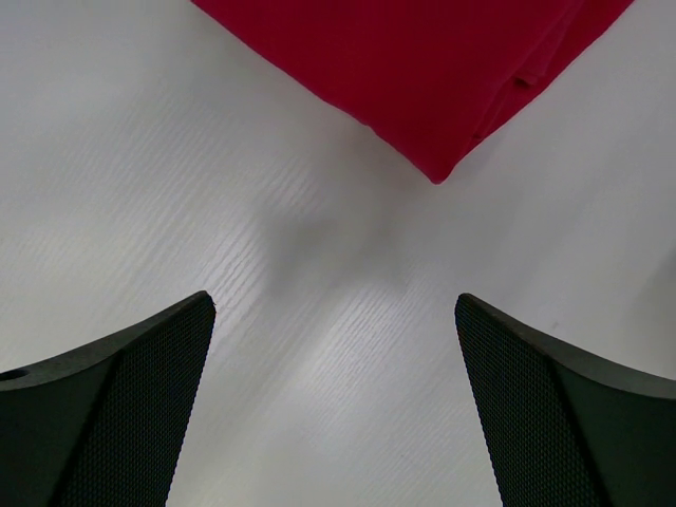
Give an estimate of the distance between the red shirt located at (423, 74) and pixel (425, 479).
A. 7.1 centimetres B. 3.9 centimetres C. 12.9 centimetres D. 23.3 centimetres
D.
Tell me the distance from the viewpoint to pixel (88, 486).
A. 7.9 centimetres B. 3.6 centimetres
A.
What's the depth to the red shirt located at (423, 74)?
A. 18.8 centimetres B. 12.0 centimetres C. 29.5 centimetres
A.
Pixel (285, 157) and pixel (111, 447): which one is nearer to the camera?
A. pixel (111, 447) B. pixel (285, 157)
A.
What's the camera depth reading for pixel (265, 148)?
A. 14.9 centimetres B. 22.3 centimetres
B.
